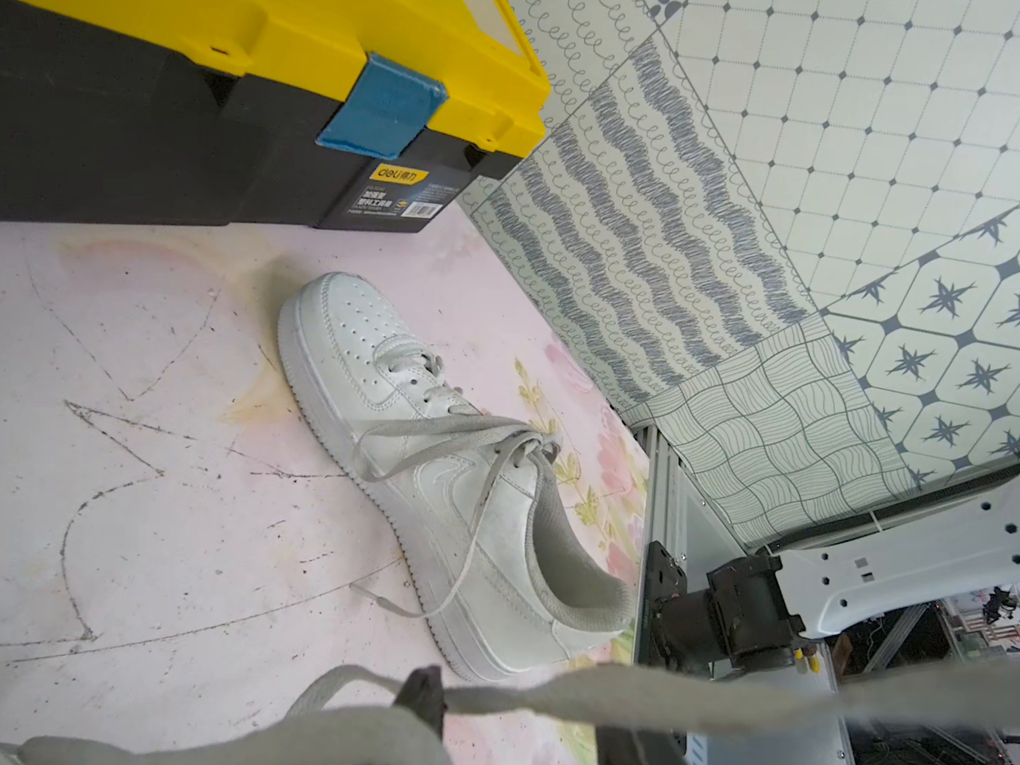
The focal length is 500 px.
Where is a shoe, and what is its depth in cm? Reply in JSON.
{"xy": [521, 601], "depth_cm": 28.4}
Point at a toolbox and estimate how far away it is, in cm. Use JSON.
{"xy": [111, 102], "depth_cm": 20.5}
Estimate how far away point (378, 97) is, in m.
0.270
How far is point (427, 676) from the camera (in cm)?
9.0
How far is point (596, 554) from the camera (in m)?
0.510
